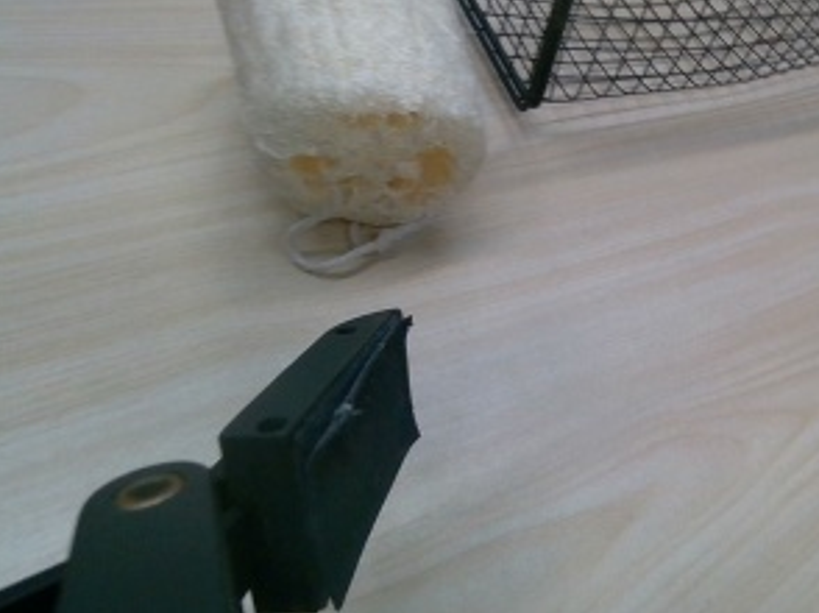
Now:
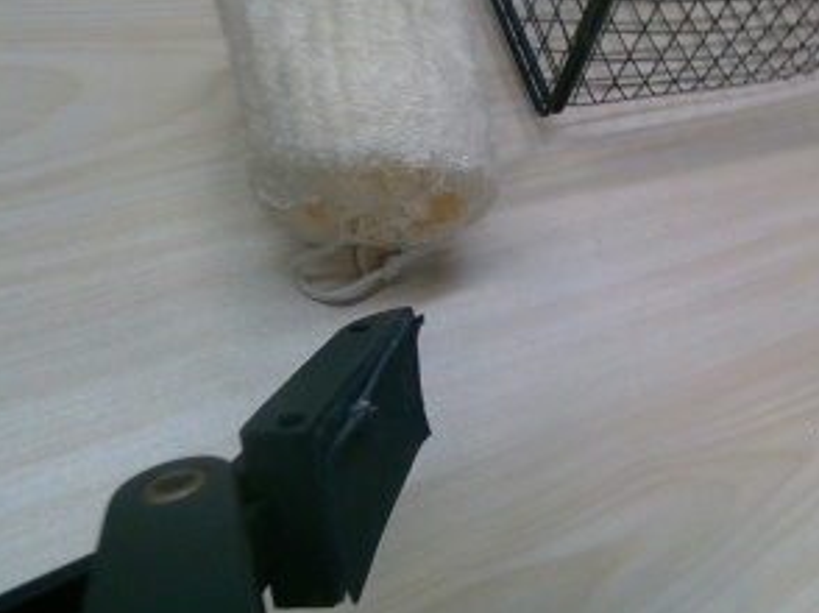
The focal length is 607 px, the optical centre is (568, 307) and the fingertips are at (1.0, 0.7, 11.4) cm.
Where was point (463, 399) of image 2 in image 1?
[460, 363]
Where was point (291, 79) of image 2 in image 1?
[290, 35]
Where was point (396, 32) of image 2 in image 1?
out of view
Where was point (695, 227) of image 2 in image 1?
[676, 207]
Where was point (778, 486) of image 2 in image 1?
[788, 441]
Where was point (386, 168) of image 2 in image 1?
[380, 110]
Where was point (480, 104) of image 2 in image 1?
[466, 68]
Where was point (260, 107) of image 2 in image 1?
[261, 64]
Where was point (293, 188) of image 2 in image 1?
[292, 134]
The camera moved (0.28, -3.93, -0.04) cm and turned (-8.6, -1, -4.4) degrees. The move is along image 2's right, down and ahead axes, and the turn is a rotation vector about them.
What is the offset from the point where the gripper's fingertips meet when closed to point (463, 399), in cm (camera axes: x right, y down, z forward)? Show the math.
Match in image 1: (460, 363)
Lens distortion: small
Without the rotation = (460, 363) rotated by (8.6, 1, 4.4) degrees = (471, 264)
Shift in y = 264 - 399 = -135 px
Pixels from centre = 264 - 307 = -43 px
Depth = (focal length × move down - pixels from centre × move ahead) / shift = (607 × (-3.93) - (-43) × (-0.04)) / (-135) = (-2385.51 - 1.72) / (-135) = -2387.23 / (-135) = 17.7 cm
Right of the camera = (x - centre x) × depth / focal length = (463 - 568) × 17.7 / 607 = -3.1 cm
Down from the camera = (y - centre y) × depth / focal length = (399 - 307) × 17.7 / 607 = 2.7 cm
Offset = (right, down, depth) - fingertips = (-3.1, 2.7, 17.7) - (1.0, 0.7, 11.4) = (-4.1, 2.0, 6.3) cm
Between the fingers? no
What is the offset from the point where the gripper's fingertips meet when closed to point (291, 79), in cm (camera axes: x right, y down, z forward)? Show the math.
Match in image 1: (290, 35)
Lens distortion: small
Without the rotation = (290, 35) rotated by (8.6, 1, 4.4) degrees = (306, -103)
Shift in y = -103 - 79 = -182 px
Pixels from centre = -103 - 307 = -410 px
Depth = (focal length × move down - pixels from centre × move ahead) / shift = (607 × (-3.93) - (-410) × (-0.04)) / (-182) = (-2385.51 - 16.4) / (-182) = -2401.91 / (-182) = 13.2 cm
Right of the camera = (x - centre x) × depth / focal length = (291 - 568) × 13.2 / 607 = -6.0 cm
Down from the camera = (y - centre y) × depth / focal length = (79 - 307) × 13.2 / 607 = -5.0 cm
Offset = (right, down, depth) - fingertips = (-6.0, -5.0, 13.2) - (1.0, 0.7, 11.4) = (-7.0, -5.7, 1.8) cm
Between the fingers? no
